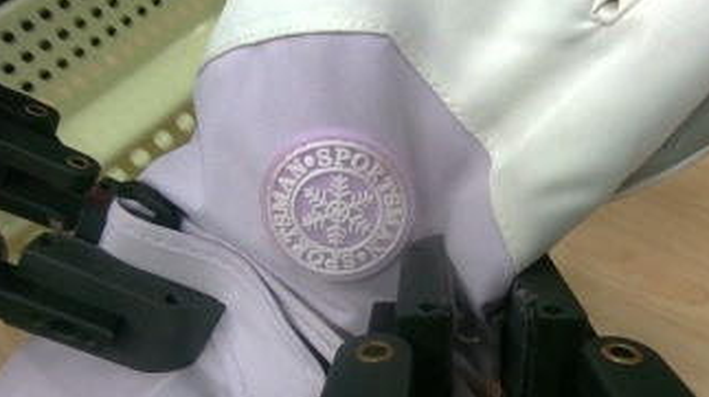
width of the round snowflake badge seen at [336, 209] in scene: 25 millimetres
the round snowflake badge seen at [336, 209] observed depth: 86 millimetres
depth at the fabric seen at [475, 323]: 93 millimetres
